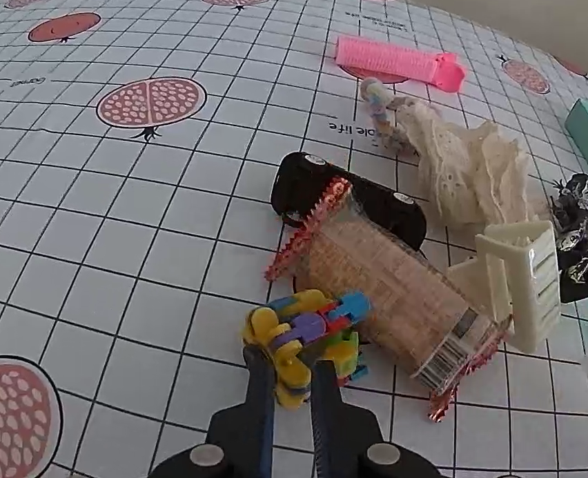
The estimated depth of point (583, 442) from the camera is 6.1 inches.
In this image, the depth of point (214, 284) is roughly 7.2 inches.
The distance from the camera to point (368, 203) exceeds that to point (10, 444) by 2.5 inches.
Straight-line distance, point (50, 271) to point (562, 348): 10.2 inches.
The distance between the camera and point (562, 348) comes out to 7.3 inches.
Relative to the camera, point (471, 283) sits at a depth of 7.1 inches.
The camera sees point (50, 271) at a depth of 6.8 inches.
